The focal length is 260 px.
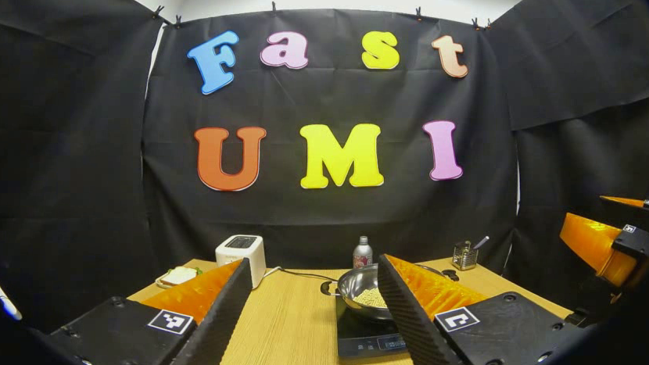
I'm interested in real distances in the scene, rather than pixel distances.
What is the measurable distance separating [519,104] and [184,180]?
159.7 cm

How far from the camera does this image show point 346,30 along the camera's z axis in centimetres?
104.9

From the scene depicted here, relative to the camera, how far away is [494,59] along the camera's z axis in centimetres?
94.1

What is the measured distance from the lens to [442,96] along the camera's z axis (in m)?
1.003

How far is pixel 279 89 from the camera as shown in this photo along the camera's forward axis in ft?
3.347

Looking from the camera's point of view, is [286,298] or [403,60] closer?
[286,298]

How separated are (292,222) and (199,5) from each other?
83.24 inches

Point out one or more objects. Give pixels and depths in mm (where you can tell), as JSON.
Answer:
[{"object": "wooden table", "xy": [281, 352]}, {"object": "black induction cooktop", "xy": [368, 337], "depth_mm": 420}, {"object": "white toaster", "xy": [240, 251], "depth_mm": 688}, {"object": "small bottle", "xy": [361, 253], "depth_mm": 736}, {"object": "pot", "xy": [360, 284], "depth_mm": 572}]

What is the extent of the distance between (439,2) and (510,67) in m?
0.785

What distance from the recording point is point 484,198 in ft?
3.073

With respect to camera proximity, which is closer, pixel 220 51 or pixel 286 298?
pixel 286 298

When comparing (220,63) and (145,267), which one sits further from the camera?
(220,63)

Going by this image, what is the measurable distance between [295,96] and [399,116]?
46.4 centimetres

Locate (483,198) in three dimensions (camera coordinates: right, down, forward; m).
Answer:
(0.693, 0.099, 0.938)

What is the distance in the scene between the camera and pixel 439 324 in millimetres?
73

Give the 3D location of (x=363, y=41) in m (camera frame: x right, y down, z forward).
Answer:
(0.199, -0.787, 1.043)

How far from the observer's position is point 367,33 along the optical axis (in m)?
1.042

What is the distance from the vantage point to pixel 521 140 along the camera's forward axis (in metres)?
0.870
